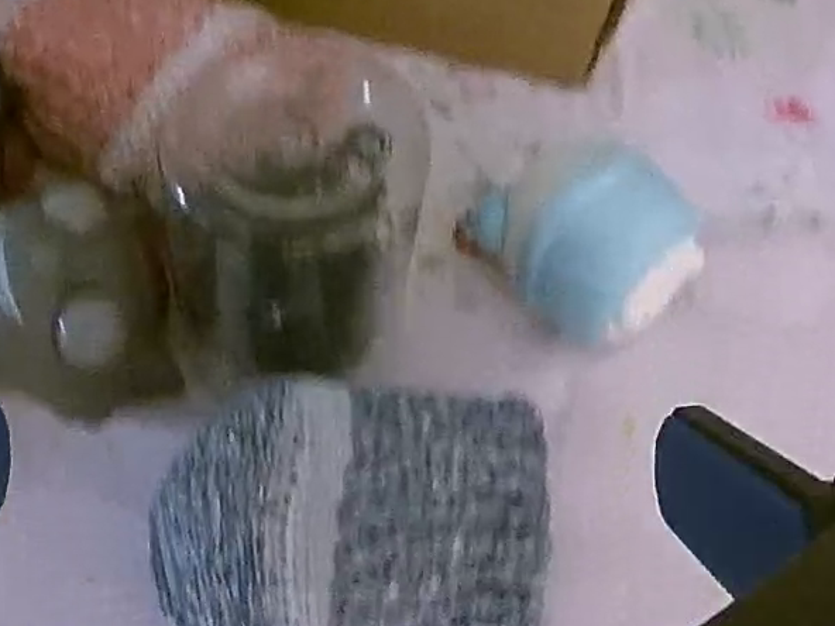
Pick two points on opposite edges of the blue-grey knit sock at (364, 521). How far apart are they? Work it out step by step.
Real span ~ 7.7 cm
Endpoints: (153, 510), (549, 532)
Span in pixels = sqrt((549 - 153)**2 + (532 - 510)**2) = 397 px
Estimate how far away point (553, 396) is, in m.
0.248
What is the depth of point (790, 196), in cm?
29.0
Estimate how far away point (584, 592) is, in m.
0.216
